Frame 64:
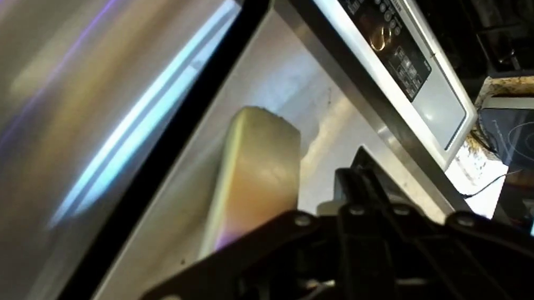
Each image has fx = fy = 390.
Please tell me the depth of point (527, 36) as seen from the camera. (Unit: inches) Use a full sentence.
The distance between the lens and point (527, 36) is 29.6 in.
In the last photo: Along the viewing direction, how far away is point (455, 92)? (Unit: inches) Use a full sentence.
The camera sees point (455, 92) at a depth of 31.5 in.
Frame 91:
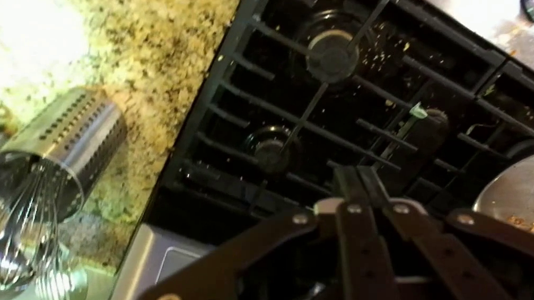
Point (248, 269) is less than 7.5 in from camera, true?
yes
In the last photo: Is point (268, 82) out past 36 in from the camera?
no
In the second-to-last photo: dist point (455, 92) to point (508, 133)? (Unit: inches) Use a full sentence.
The real-world distance between point (455, 92) and point (508, 133) is approximately 12.1 in.
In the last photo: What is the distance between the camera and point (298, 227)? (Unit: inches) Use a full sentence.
Point (298, 227) appears at a camera distance of 4.6 in.
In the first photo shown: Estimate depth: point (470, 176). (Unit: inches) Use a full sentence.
The photo places point (470, 176) at a depth of 48.0 in.
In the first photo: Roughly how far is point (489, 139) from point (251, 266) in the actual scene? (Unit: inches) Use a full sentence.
Taking depth into account, point (489, 139) and point (251, 266) are 44.7 in apart.
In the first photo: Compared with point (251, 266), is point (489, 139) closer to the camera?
no
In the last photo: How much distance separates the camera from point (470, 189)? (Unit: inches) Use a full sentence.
Point (470, 189) is at a depth of 27.5 in.
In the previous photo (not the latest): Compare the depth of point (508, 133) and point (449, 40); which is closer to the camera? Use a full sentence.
Weighing point (508, 133) against point (449, 40) for camera distance, the nearer is point (449, 40).
